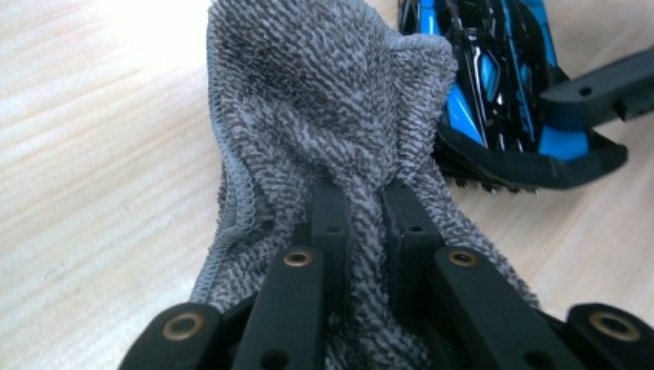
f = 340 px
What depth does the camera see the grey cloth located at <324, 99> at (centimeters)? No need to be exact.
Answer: 8cm
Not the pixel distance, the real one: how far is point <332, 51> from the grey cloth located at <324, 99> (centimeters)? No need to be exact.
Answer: 1cm
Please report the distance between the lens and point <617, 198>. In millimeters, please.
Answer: 143mm
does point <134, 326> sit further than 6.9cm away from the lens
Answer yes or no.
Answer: yes
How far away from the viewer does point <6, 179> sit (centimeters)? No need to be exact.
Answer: 12cm
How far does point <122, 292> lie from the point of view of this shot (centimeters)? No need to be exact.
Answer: 11cm
